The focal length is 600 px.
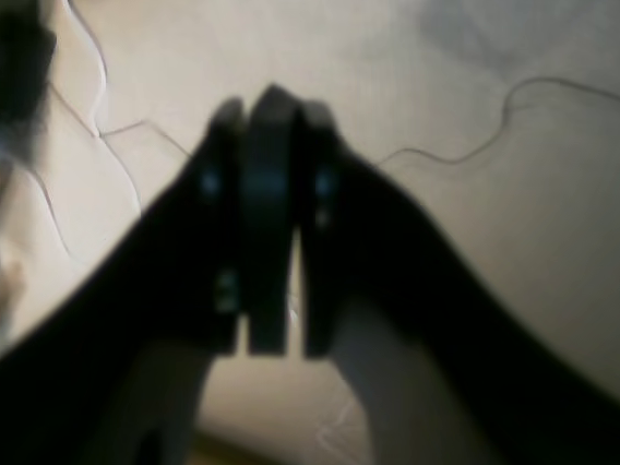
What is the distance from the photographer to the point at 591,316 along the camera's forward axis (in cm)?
101.3

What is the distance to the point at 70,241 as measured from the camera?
1070 millimetres

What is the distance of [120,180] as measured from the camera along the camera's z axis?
3.135ft

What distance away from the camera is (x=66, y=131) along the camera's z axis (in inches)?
35.42

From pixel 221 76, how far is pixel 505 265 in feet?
1.739

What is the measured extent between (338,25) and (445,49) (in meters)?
0.138

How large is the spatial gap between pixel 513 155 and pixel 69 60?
63.7cm

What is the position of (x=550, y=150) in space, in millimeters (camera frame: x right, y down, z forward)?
(325, -114, 821)

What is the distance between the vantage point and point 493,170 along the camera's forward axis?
0.854 meters

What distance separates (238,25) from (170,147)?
0.779 ft

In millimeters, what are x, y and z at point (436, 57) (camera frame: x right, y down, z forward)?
(159, -224, 752)

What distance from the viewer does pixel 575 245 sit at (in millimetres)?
921

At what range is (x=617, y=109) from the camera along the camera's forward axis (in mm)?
769

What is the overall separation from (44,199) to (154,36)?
39.3 centimetres

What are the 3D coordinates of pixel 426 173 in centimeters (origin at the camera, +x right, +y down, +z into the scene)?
(16.7, -8.8, 87.2)

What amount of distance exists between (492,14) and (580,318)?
55.4cm

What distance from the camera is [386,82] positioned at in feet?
2.573

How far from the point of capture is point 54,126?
0.893 meters
